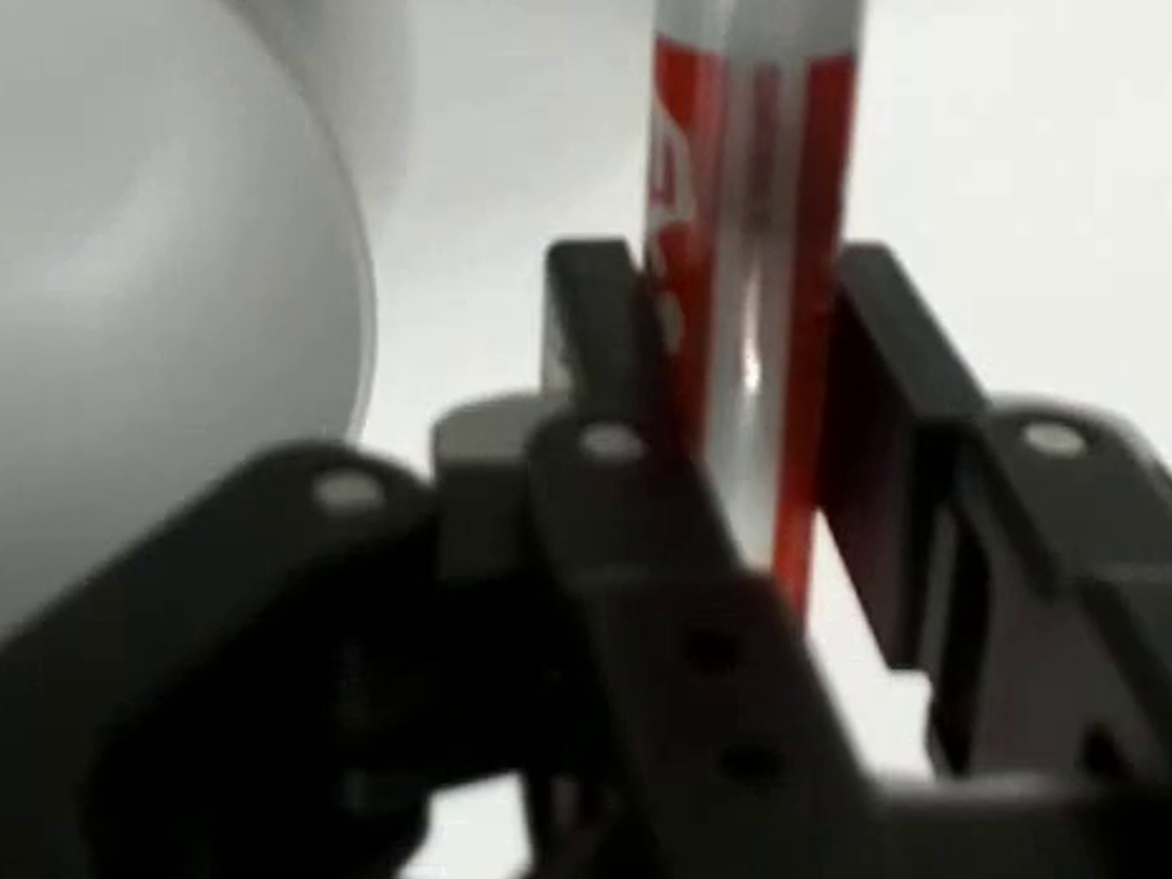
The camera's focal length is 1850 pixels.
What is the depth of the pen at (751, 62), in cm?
14.5
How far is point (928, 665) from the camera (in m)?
0.134
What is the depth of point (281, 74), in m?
0.234
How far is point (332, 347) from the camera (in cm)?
27.6
